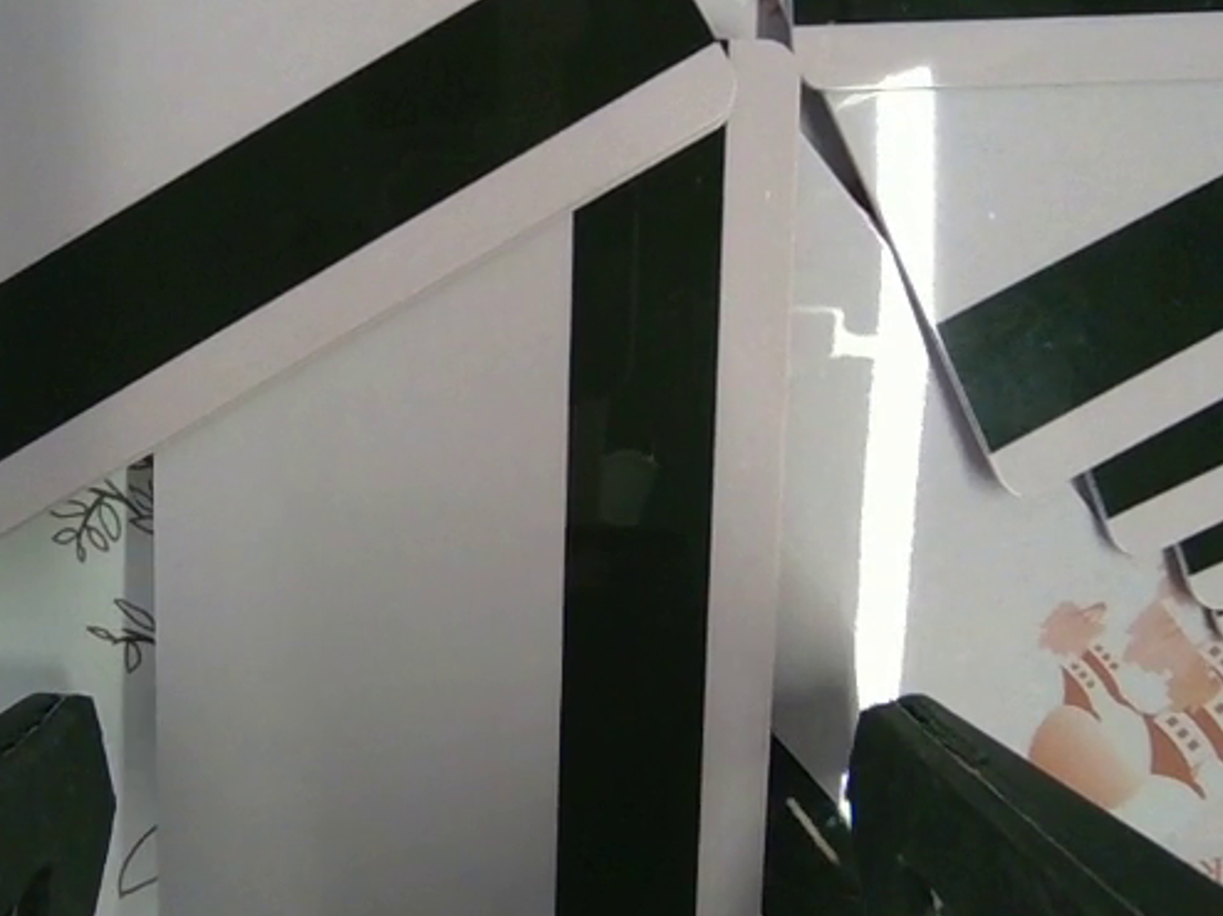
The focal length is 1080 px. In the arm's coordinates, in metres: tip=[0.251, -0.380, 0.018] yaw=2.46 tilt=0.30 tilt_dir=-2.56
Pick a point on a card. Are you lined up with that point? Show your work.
Card: pixel (115, 82)
Where the gripper would land: (485, 751)
Offset right in the picture ≈ -0.029 m
Offset up in the picture ≈ 0.059 m
Picture right, in the arm's axes = (cos(yaw), sin(yaw)) = (cos(2.46), sin(2.46)) = (-0.777, 0.630)
Picture up, in the arm's axes = (-sin(yaw), cos(yaw)) = (-0.630, -0.777)
Move = offset right * picture right + offset up * picture up = -0.029 * (-0.777, 0.630) + 0.059 * (-0.630, -0.777) = (-0.015, -0.064) m
Target = tip + move = (0.251, -0.380) + (-0.015, -0.064) = (0.236, -0.444) m
Distance to move = sqrt((-0.015)^2 + (-0.064)^2) = 0.066 m
Lined up (within 0.02 m)? 0.066 >= 0.02, so no
